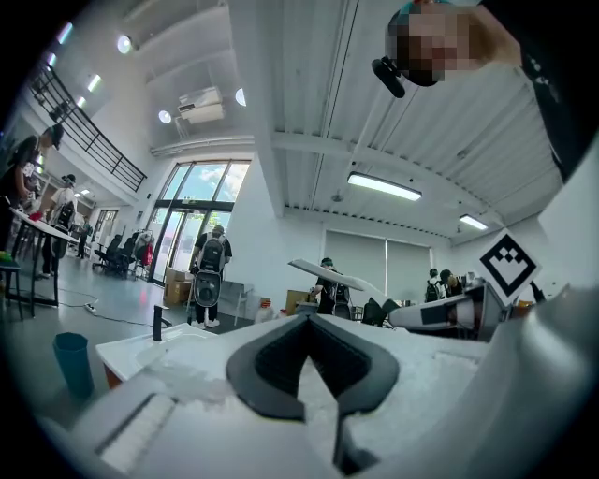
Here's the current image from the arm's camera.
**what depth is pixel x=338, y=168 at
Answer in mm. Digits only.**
1989

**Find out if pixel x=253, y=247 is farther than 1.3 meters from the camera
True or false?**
True

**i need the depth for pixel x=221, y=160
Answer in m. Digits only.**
4.175

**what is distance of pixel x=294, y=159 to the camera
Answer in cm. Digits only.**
193.9

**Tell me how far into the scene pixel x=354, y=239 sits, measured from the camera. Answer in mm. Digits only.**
3446

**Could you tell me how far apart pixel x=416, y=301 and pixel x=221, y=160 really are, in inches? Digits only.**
300.5

